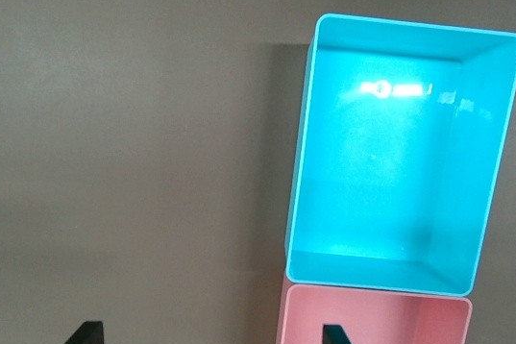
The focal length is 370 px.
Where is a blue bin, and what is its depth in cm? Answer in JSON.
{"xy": [407, 101], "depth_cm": 53.0}
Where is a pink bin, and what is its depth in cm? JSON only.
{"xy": [409, 334], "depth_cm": 58.9}
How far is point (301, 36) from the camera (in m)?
0.512
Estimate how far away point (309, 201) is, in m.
0.555
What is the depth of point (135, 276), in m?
0.574
